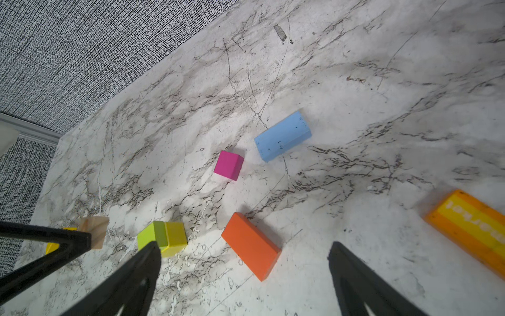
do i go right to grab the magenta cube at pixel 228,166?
No.
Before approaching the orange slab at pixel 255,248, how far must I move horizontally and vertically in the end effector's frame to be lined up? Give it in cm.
right: 1.1, down: 6.9
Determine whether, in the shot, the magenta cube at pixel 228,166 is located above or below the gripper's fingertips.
Above.
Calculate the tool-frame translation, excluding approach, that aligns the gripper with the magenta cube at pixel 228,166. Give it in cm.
left: 1.9, down: 2.7
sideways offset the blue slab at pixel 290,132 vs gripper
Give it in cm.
right: 5.2
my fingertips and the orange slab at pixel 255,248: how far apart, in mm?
88
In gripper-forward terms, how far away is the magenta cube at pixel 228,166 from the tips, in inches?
5.0
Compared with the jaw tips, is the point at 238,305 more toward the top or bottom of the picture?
Bottom.
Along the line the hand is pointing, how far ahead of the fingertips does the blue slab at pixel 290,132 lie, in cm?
12.1
